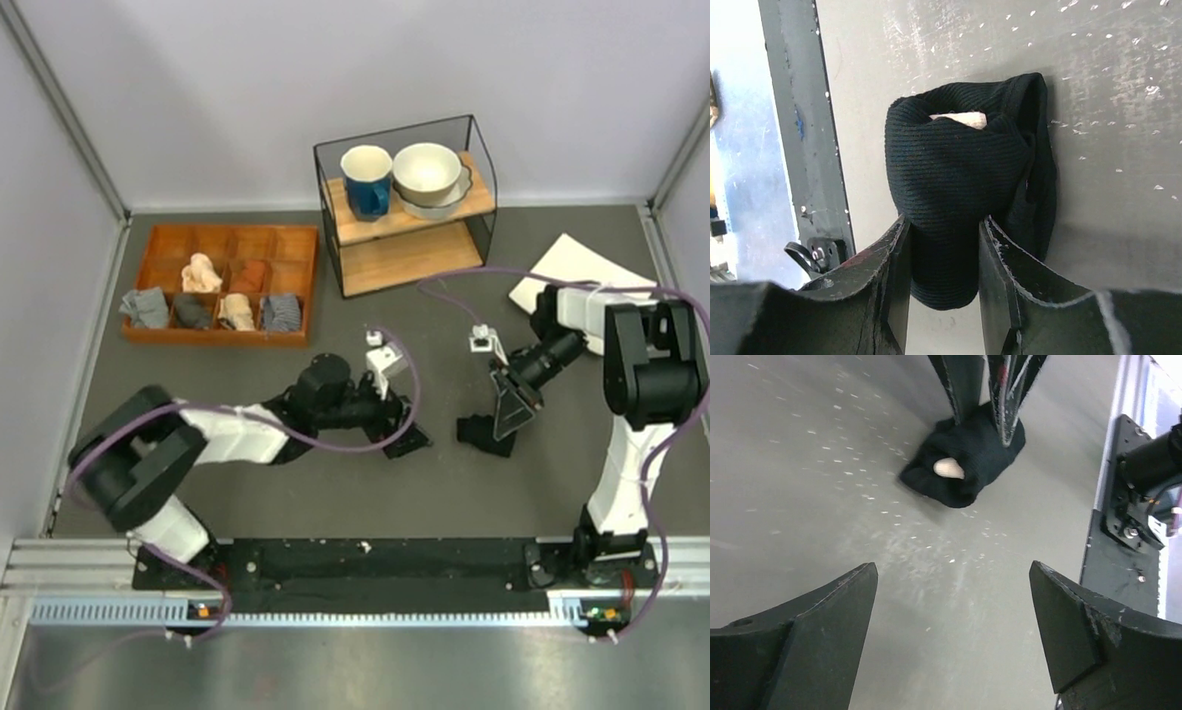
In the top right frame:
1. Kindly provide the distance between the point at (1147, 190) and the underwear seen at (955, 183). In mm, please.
70 millimetres
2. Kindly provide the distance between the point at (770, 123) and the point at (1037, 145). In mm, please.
350 millimetres
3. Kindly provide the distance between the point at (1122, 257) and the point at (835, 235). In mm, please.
254 millimetres
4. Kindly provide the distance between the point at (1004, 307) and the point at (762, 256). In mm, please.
523 millimetres
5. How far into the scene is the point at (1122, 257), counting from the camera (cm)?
12.6 centimetres
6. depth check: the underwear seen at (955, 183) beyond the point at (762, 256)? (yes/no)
No
